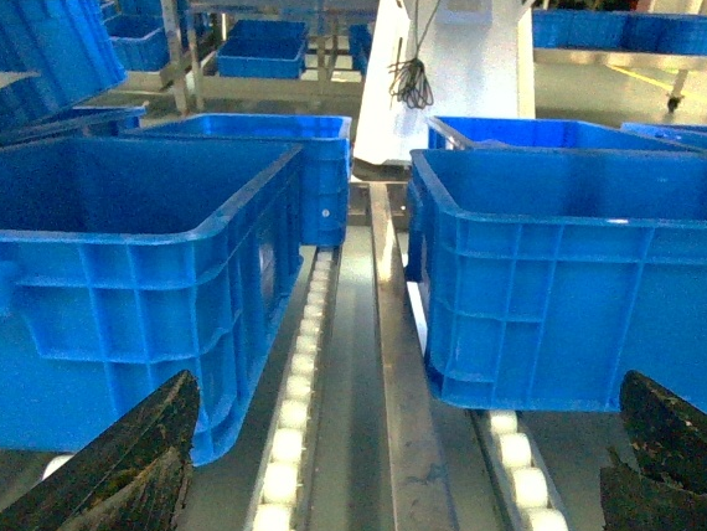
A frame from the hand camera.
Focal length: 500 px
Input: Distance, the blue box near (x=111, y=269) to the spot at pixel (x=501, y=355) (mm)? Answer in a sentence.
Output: A string stretched from the blue box near (x=111, y=269) to the spot at pixel (x=501, y=355) would measure 273 mm.
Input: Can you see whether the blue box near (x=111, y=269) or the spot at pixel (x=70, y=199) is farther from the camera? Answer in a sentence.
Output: Of the blue box near (x=111, y=269) and the spot at pixel (x=70, y=199), the one farther from the camera is the spot at pixel (x=70, y=199).
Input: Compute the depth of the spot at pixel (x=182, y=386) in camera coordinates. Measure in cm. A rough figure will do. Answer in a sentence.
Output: The estimated depth of the spot at pixel (x=182, y=386) from the camera is 9 cm.
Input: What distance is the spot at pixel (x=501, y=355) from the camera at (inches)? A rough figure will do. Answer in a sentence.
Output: The camera sees the spot at pixel (x=501, y=355) at a depth of 15 in.
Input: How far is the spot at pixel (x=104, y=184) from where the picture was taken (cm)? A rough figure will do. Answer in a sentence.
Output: Looking through the camera, the spot at pixel (x=104, y=184) is about 70 cm away.
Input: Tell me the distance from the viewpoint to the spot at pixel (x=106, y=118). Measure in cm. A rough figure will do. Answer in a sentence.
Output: The z-distance from the camera to the spot at pixel (x=106, y=118) is 95 cm.
